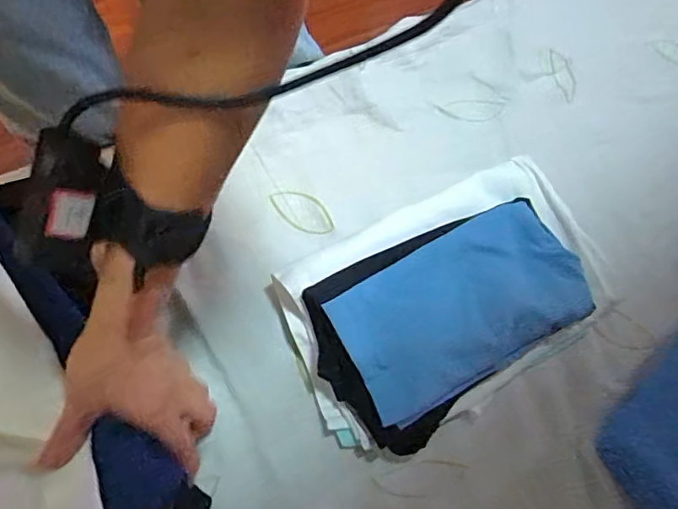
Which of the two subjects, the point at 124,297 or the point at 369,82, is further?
the point at 369,82

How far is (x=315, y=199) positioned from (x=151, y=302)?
0.293 m

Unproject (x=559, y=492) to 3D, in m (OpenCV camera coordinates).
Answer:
(0.201, 0.217, 0.499)

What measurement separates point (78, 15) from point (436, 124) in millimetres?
392

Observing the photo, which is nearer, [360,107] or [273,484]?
[273,484]

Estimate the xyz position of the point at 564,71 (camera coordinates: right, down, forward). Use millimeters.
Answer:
(288, -233, 698)

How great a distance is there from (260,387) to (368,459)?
4.62 inches

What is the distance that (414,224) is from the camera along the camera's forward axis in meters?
0.546

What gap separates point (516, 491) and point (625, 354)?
17.9 cm

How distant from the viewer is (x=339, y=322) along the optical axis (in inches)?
18.39

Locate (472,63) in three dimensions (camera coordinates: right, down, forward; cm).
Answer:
(17.1, -24.3, 69.9)

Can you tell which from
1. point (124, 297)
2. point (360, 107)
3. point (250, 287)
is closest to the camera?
point (124, 297)

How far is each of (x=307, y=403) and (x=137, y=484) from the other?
0.184 meters

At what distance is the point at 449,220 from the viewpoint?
53.1 centimetres

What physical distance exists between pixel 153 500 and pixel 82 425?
6.7cm

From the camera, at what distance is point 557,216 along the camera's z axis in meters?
0.548

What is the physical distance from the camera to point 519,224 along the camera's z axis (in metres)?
0.515

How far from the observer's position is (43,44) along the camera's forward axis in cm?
45.8

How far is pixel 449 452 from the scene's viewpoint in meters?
0.511

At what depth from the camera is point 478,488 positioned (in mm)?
504

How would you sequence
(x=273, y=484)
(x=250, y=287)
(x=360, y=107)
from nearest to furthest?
(x=273, y=484) → (x=250, y=287) → (x=360, y=107)

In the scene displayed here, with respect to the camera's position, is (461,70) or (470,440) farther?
(461,70)

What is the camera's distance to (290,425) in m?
0.497
